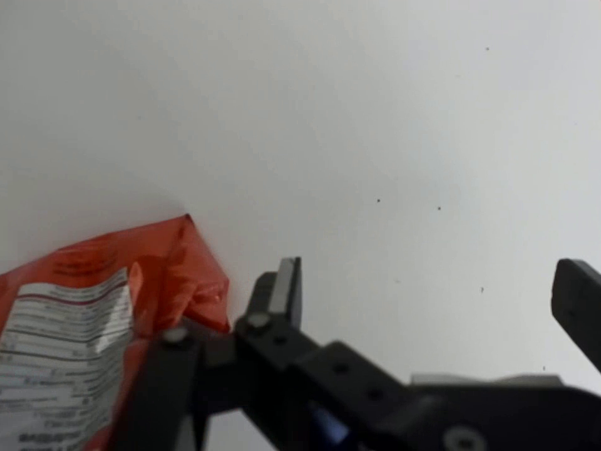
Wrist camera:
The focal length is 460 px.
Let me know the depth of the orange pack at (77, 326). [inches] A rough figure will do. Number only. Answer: 7
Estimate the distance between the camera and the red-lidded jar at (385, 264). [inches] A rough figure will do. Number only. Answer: No red-lidded jar in this image.
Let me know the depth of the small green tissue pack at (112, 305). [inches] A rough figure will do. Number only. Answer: No small green tissue pack in view.
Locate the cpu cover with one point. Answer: No cpu cover in view.
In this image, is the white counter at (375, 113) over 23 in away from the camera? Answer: No.
